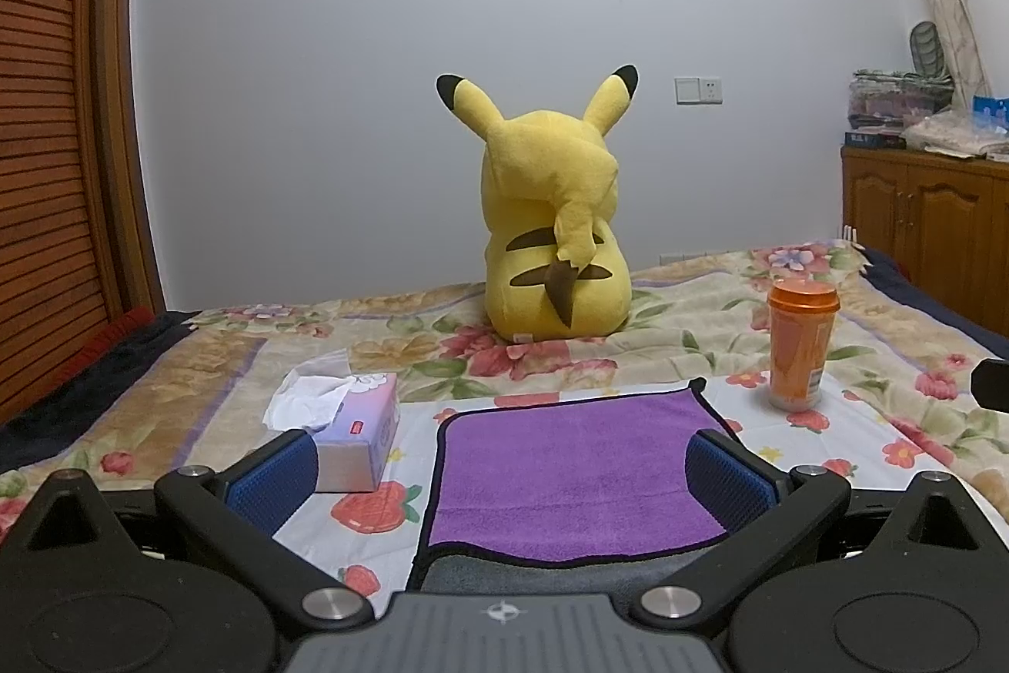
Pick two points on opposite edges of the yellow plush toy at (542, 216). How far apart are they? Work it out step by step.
Real size ≈ 36.5 cm
Opposite edges: (538, 110), (548, 339)
Size in the image = sqrt((548 - 538)^2 + (339 - 110)^2) = 229 px
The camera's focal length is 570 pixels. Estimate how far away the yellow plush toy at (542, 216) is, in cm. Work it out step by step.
Depth = focal length * real size / size in the image = 570 * 36.5 / 229 = 90.9 cm
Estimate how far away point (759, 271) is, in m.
1.133
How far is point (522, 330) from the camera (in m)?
0.898
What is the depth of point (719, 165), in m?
1.904
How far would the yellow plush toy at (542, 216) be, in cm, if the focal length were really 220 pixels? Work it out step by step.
Depth = focal length * real size / size in the image = 220 * 36.5 / 229 = 35.1 cm
